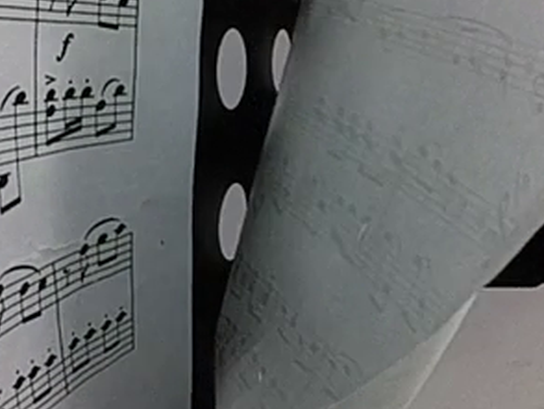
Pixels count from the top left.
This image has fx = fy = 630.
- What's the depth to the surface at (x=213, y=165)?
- 14.3 centimeters
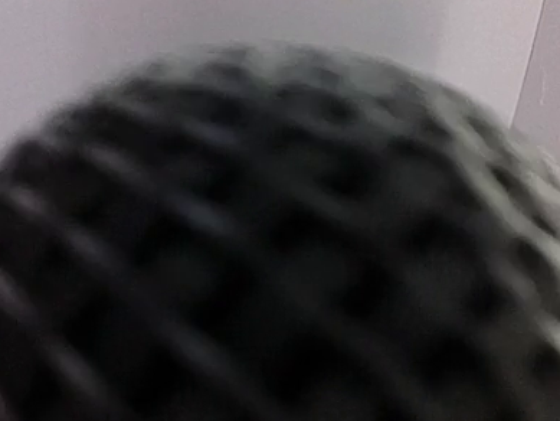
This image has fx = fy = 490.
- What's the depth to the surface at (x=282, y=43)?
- 51.4 centimeters
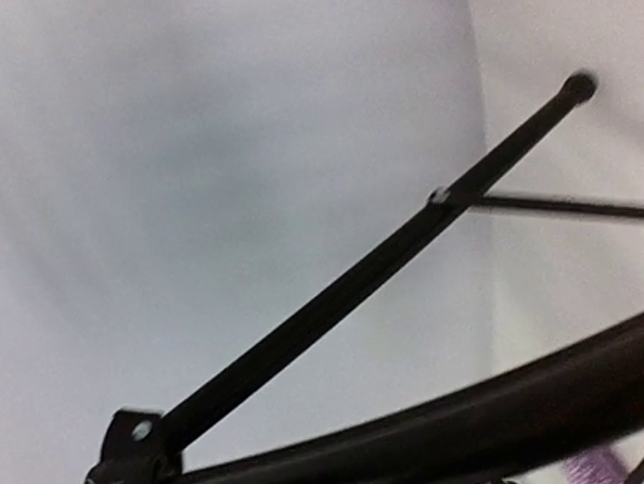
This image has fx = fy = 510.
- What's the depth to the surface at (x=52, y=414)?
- 66.4 centimeters
